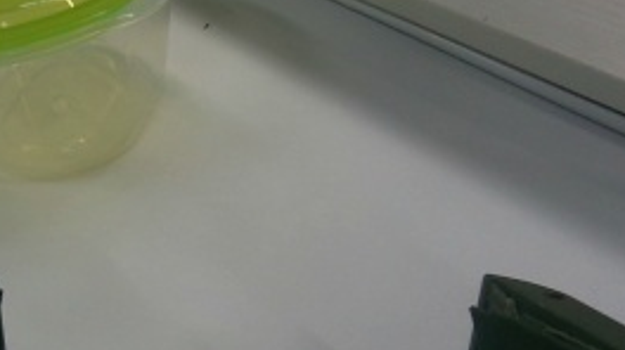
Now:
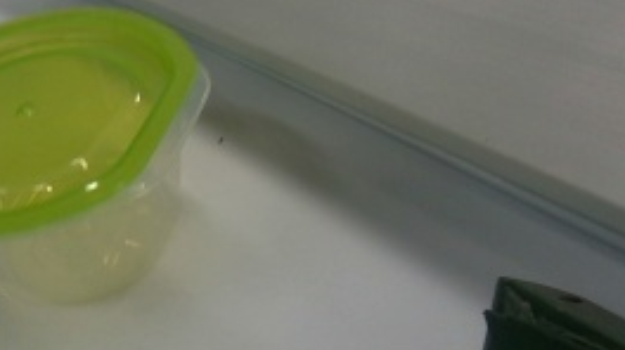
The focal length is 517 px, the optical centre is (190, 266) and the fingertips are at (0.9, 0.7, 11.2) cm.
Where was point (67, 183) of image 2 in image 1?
[47, 10]
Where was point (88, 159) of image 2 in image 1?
out of view
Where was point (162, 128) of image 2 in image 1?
out of view
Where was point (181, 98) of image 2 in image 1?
out of view
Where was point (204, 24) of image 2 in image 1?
out of view
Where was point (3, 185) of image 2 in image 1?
out of view
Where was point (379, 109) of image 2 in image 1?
out of view
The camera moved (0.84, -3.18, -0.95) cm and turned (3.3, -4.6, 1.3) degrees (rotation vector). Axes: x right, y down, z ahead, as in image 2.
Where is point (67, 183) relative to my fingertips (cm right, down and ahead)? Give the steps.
In image 1: (47, 10)
Lens distortion: small
With the camera's turn undone = (47, 10) rotated by (-3.3, 4.6, -1.3) degrees = (89, 53)
Disparity in y = 53 - 183 = -130 px
Pixels from centre = 53 - 266 = -213 px
Depth = (focal length · move down - pixels from centre · move ahead) / disparity = (517 · (-3.18) - (-213) · (-0.95)) / (-130) = (-1644.06 - 202.35) / (-130) = -1846.41 / (-130) = 14.2 cm
Right of the camera = (x - centre x) · depth / focal length = (67 - 190) · 14.2 / 517 = -3.4 cm
Down from the camera = (y - centre y) · depth / focal length = (183 - 266) · 14.2 / 517 = -2.3 cm
From the fingertips = (right, down, depth) - fingertips = (-3.4, -2.3, 14.2) - (0.9, 0.7, 11.2) = (-4.3, -3.0, 3.0) cm
Between the fingers? no
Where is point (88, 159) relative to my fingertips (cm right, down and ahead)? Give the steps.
In image 1: out of view, so can't triangulate
Estimated depth ≈ 14.9 cm
Right of the camera = (x - centre x) · depth / focal length = (88 - 190) · 14.9 / 517 = -2.9 cm
Down from the camera = (y - centre y) · depth / focal length = (159 - 266) · 14.9 / 517 = -3.1 cm
From the fingertips = (right, down, depth) - fingertips = (-2.9, -3.1, 14.9) - (0.9, 0.7, 11.2) = (-3.8, -3.8, 3.7) cm
Between the fingers? no
